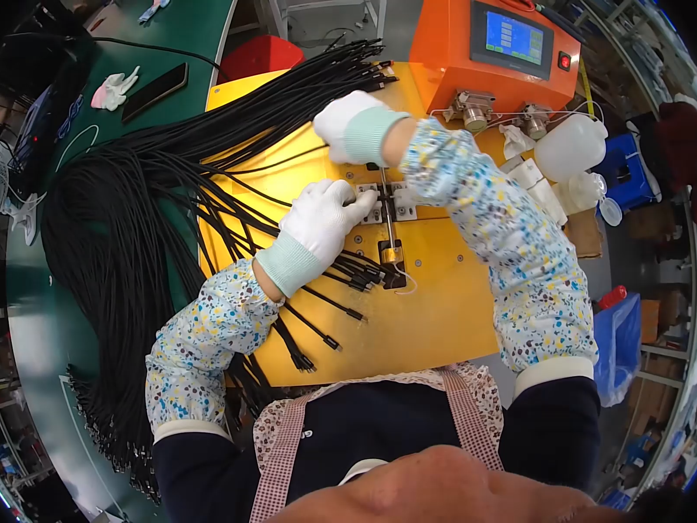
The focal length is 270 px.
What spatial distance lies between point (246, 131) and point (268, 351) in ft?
0.98

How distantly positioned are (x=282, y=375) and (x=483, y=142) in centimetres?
44.6

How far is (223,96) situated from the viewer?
33.7 centimetres

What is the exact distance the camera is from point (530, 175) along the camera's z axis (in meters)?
0.29

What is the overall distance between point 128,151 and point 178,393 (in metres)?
0.39

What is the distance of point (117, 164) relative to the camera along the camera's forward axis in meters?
0.31

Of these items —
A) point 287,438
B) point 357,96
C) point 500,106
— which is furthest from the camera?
point 500,106

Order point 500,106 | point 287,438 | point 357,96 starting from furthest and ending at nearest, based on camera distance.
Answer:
point 500,106 → point 357,96 → point 287,438

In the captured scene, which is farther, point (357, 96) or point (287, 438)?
point (357, 96)

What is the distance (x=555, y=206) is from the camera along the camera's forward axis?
0.942ft

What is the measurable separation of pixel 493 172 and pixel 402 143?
0.08m

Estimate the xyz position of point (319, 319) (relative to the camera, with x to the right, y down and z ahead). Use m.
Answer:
(-0.035, 0.070, 0.320)

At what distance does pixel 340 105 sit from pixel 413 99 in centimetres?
17.1

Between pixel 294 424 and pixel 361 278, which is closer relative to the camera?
pixel 294 424

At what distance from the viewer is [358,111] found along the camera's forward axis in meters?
0.23

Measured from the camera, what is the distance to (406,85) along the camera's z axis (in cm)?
35.2

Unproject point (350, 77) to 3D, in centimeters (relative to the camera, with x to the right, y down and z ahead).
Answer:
(0.6, -28.2, 33.8)

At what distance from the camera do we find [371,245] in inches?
12.96

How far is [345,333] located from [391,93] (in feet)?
1.17

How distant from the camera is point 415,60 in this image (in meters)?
0.35

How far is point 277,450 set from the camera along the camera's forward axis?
7.78 inches

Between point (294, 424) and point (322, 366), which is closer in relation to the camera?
point (294, 424)

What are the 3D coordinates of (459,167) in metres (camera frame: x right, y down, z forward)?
(0.091, -0.077, 0.196)
